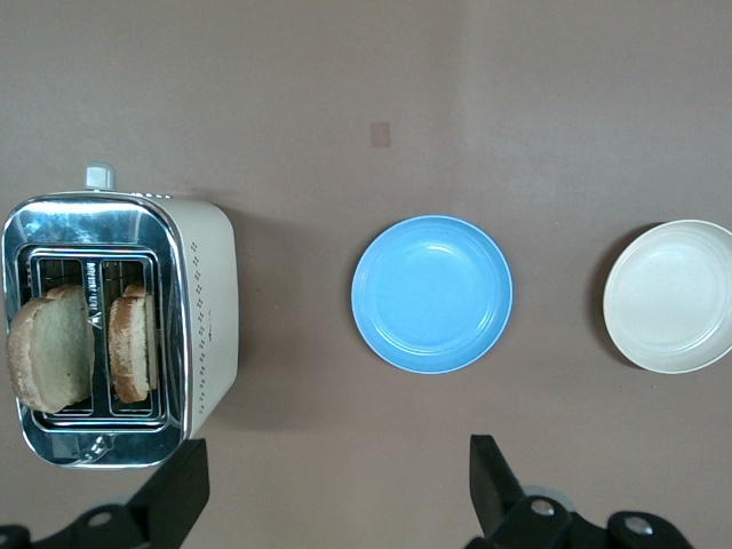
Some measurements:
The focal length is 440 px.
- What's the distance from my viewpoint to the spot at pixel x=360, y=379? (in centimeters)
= 58.0
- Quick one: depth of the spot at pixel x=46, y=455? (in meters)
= 0.395
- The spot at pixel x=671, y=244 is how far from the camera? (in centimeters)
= 56.0
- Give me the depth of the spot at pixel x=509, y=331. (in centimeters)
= 57.6
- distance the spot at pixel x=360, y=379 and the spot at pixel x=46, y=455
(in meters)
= 0.336
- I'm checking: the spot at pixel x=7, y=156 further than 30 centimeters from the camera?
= yes
